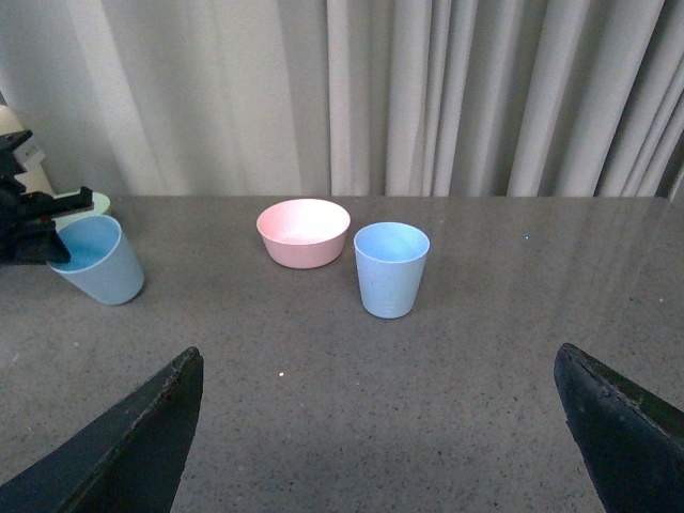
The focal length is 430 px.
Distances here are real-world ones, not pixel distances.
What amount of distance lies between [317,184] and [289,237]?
6.25 inches

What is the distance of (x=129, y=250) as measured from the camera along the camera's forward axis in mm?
473

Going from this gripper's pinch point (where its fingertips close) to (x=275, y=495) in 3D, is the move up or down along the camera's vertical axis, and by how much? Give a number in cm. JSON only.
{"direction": "down", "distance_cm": 14.6}

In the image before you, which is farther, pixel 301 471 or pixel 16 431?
pixel 16 431

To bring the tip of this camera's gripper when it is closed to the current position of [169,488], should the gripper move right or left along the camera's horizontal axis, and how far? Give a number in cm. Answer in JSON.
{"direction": "left", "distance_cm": 4.2}

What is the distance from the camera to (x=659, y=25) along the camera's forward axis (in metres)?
0.56

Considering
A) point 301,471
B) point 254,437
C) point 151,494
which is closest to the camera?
point 151,494

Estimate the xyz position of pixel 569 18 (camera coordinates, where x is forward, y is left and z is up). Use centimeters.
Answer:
(54.8, -29.5, 31.6)

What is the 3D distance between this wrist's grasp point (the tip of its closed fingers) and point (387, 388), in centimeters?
29.8

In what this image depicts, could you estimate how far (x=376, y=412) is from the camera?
36.2 cm

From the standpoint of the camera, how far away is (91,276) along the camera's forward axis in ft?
1.48

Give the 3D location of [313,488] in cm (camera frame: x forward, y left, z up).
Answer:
(30.7, 2.1, -16.6)

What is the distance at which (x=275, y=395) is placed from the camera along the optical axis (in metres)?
0.38

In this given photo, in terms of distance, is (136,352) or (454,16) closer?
(136,352)

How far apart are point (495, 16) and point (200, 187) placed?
522mm

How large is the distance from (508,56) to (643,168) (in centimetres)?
29.7

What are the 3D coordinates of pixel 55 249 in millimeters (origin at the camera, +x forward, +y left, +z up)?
(418, 284, 12)

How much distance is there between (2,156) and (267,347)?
29.8cm

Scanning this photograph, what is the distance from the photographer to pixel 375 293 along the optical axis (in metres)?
0.44

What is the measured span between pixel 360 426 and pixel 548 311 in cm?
25.9

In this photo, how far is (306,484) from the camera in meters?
0.31

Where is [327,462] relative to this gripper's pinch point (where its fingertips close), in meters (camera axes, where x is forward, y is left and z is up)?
(0.224, 0.019, -0.131)

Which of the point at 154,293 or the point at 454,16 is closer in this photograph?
the point at 154,293

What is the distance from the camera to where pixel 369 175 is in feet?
2.32

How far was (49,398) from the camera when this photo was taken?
1.233ft

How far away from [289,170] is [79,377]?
43.3 cm

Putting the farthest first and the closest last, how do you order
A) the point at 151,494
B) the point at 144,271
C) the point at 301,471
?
1. the point at 144,271
2. the point at 301,471
3. the point at 151,494
